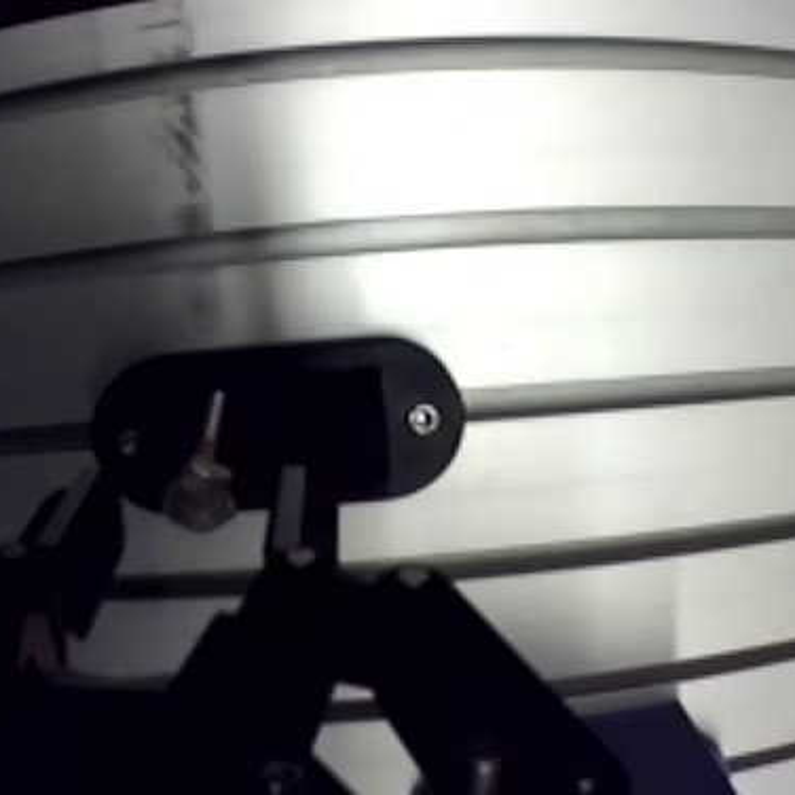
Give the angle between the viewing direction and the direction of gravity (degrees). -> 13
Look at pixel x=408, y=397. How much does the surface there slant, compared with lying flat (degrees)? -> 6
